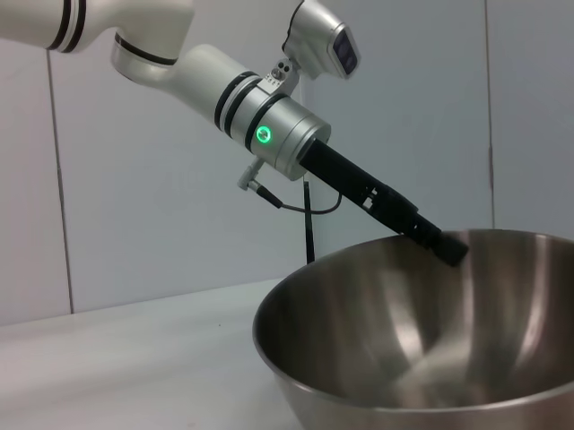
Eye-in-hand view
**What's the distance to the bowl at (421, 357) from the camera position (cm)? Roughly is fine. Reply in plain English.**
Its depth is about 44 centimetres.

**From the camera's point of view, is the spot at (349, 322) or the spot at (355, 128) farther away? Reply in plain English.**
The spot at (355, 128) is farther.

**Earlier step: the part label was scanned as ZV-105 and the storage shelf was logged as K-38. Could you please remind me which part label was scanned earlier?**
ZV-105

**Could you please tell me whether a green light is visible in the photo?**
Yes, there is.

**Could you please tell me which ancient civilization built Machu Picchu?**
Machu Picchu was built by the Inca civilization.

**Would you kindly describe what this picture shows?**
A white robot arm with black bands and a black tool at its end reaches over a large metal bowl on a white surface, with pale panels behind it.

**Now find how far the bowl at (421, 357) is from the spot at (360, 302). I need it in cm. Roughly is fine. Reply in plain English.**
About 7 centimetres apart.

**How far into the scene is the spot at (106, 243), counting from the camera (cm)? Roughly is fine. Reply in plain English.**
I'd say 78 centimetres.

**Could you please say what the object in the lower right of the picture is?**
A metal bowl

